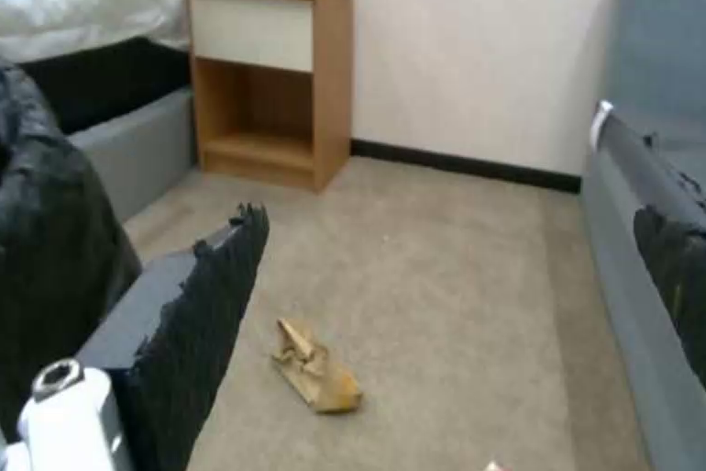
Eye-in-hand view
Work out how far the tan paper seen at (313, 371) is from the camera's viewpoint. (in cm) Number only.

71.6

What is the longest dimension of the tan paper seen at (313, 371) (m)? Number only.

0.160

